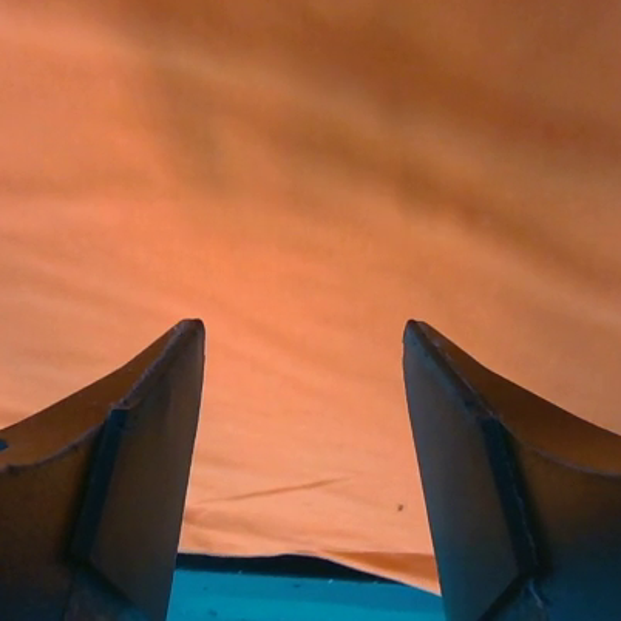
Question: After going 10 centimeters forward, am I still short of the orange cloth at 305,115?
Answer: no

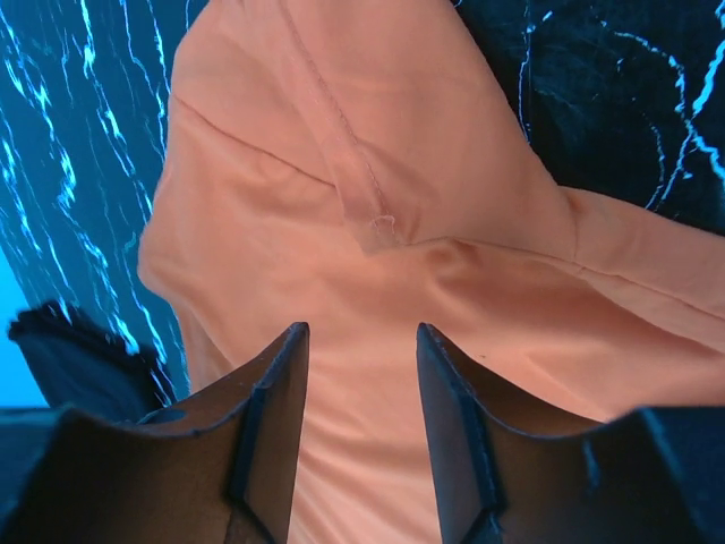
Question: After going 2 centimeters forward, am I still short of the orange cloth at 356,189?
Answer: yes

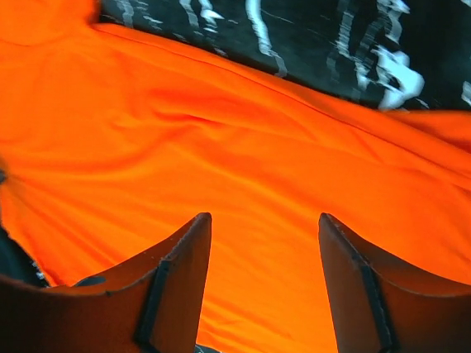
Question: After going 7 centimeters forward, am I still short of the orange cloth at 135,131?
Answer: yes

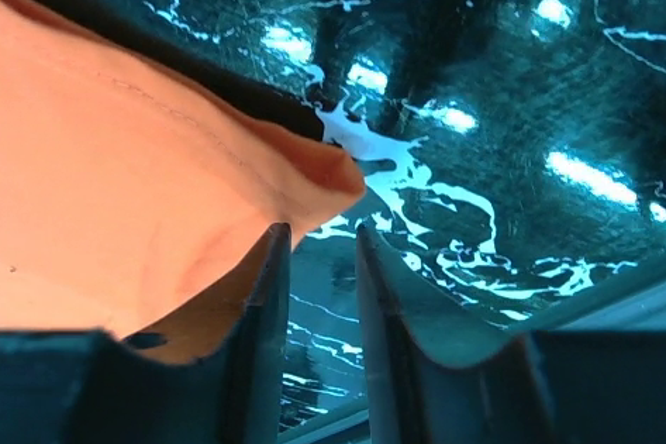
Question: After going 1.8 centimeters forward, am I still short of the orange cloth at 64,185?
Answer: yes

